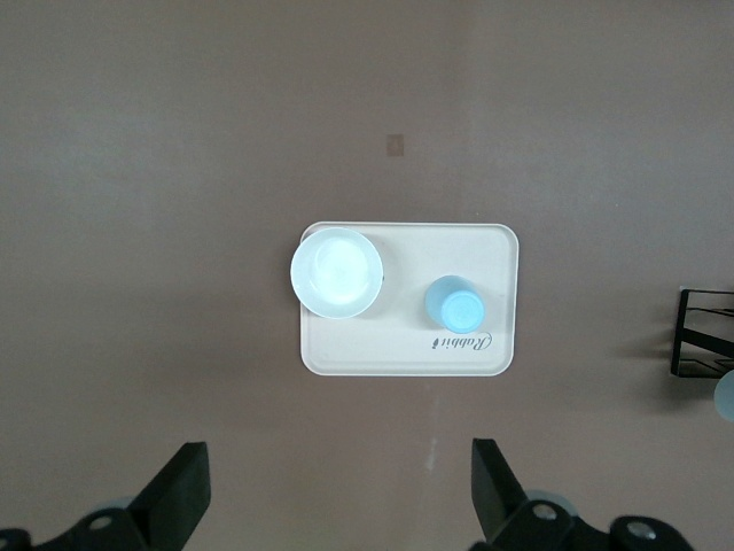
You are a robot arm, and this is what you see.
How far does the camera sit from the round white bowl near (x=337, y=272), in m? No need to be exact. It's roughly 0.61 m from the lens.
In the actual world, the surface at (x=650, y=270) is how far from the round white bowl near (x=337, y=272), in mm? 453 mm or so.
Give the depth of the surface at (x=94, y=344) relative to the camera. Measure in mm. Its depth is about 637 mm.
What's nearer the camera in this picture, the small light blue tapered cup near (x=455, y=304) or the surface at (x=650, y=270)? Closer: the small light blue tapered cup near (x=455, y=304)
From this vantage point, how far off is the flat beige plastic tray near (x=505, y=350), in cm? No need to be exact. It's 65 cm away.
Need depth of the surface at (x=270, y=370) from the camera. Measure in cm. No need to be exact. Maybe 65 cm.
